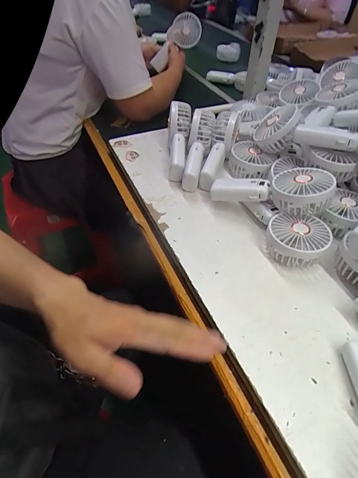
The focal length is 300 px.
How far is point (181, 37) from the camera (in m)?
0.881
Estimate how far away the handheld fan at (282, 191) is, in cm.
47.1
